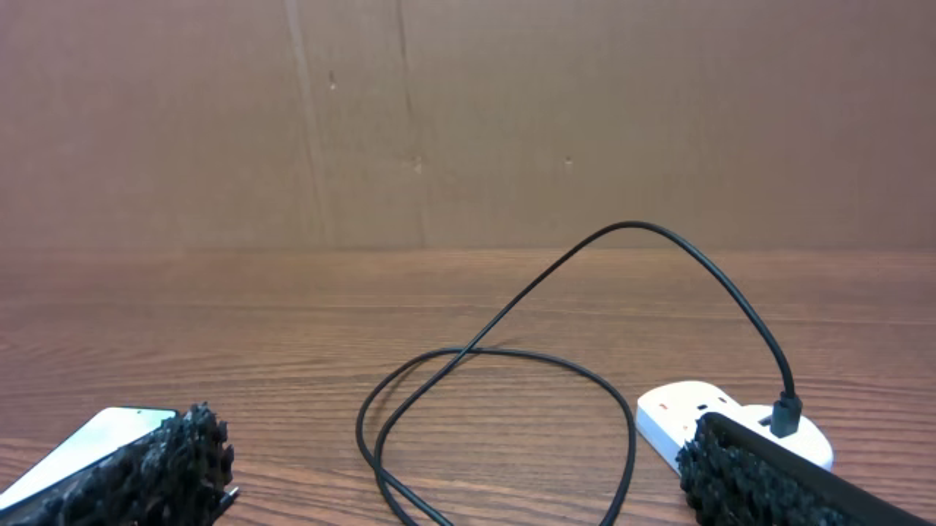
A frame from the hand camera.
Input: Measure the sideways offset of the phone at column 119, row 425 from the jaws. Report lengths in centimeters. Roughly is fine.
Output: 27 cm to the left
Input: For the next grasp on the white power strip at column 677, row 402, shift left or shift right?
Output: Right
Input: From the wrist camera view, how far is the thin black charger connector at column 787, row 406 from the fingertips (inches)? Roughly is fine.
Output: 9 in
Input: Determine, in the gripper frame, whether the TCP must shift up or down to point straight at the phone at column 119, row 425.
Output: Down
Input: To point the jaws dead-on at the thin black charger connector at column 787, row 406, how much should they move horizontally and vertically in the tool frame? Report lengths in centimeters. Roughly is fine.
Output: 16 cm to the right, then 9 cm down
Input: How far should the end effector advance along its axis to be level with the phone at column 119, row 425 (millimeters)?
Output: 204 mm
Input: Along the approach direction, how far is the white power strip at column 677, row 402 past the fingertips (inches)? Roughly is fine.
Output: 7 in
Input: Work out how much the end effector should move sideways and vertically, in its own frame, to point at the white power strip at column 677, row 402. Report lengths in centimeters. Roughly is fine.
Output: 14 cm to the right, then 14 cm down
